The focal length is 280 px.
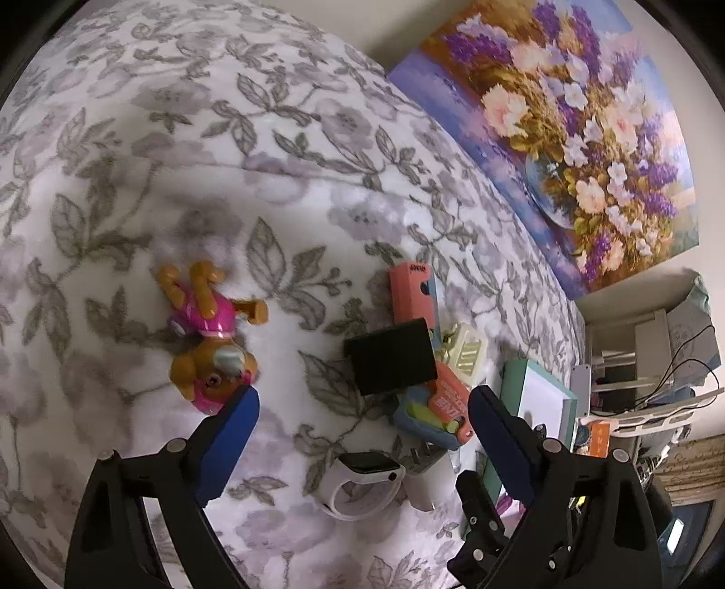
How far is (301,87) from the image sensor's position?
0.206 metres

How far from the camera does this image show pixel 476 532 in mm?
110

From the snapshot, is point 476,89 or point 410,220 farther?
point 476,89

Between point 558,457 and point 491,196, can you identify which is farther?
point 491,196

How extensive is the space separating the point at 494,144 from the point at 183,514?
475 mm

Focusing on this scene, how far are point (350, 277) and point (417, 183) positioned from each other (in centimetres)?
14.2

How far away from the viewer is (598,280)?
43.5 centimetres

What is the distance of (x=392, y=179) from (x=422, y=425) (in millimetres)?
218

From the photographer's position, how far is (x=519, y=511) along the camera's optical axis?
289 mm

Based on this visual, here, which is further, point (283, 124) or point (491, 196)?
point (491, 196)

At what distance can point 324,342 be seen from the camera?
0.181 metres

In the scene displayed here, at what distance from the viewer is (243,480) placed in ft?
0.441

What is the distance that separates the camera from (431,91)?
0.949 ft

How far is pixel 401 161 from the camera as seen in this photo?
26.0 cm

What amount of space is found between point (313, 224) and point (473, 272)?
0.621ft

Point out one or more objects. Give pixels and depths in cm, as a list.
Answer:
- white smartwatch (362, 482): 14.6 cm
- black block (391, 356): 16.8 cm

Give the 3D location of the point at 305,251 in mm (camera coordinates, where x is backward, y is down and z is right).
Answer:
(-184, -41, -38)

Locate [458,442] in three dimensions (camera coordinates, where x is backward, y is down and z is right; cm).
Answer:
(-18.9, 10.1, 7.5)
